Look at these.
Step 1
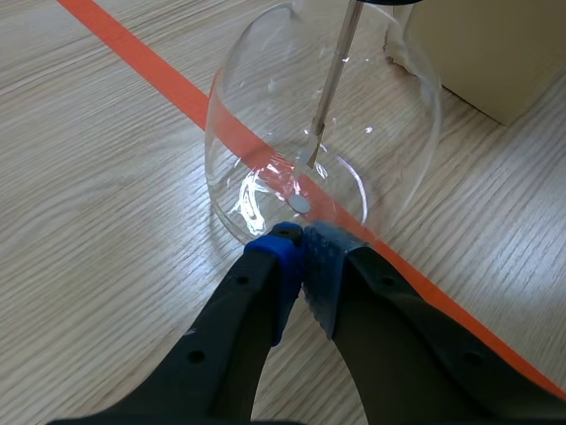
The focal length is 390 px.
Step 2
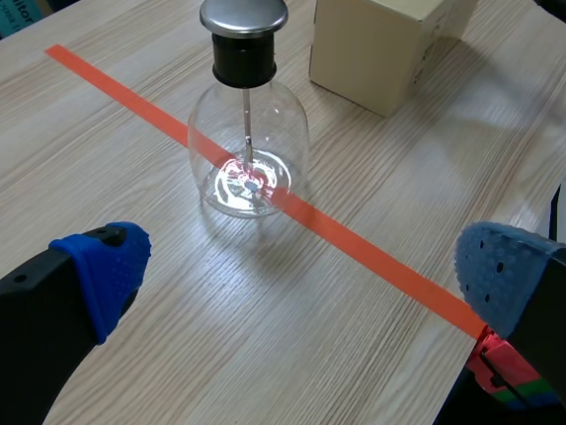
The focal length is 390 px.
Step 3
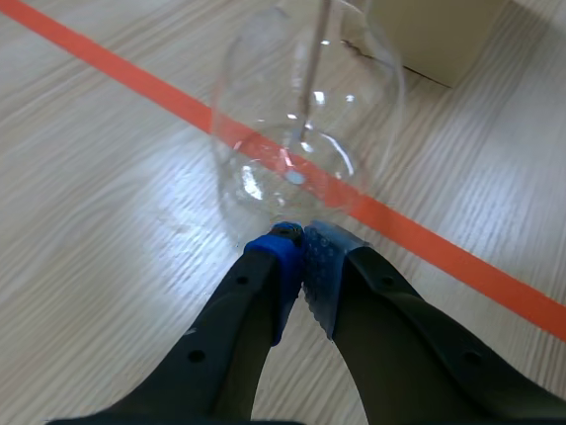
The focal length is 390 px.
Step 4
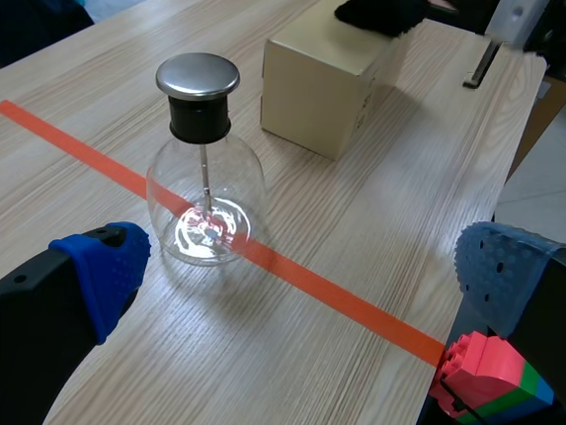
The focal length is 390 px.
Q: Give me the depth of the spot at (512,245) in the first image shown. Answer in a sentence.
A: The camera is separated from the spot at (512,245) in the first image shown by 20.6 centimeters.
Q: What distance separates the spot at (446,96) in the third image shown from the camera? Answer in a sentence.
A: The spot at (446,96) in the third image shown is at a depth of 29.3 centimeters.
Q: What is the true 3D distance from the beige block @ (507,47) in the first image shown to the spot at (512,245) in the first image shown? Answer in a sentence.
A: A straight line from the beige block @ (507,47) in the first image shown to the spot at (512,245) in the first image shown would be 11.6 centimeters long.
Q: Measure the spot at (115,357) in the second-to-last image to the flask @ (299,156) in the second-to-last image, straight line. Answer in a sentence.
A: Measured in 3D, the distance from the spot at (115,357) in the second-to-last image to the flask @ (299,156) in the second-to-last image is 15.0 centimeters.
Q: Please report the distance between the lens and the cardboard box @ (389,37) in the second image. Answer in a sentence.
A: Seen from the camera, the cardboard box @ (389,37) in the second image lies at a depth of 33.0 centimeters.
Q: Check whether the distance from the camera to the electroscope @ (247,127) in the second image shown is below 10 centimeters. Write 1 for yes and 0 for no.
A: 0
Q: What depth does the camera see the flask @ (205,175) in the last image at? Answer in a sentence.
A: The image puts the flask @ (205,175) in the last image at a depth of 26.2 centimeters.
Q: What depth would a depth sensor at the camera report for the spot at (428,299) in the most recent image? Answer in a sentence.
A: Looking through the camera, the spot at (428,299) in the most recent image is about 31.6 centimeters away.
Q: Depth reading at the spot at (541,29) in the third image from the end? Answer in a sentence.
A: The camera's distance to the spot at (541,29) in the third image from the end comes out to 47.1 centimeters.
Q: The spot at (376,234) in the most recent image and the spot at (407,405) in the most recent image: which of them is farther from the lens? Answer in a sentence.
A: Between the spot at (407,405) in the most recent image and the spot at (376,234) in the most recent image, the one that lies farther from the camera is the spot at (376,234) in the most recent image.
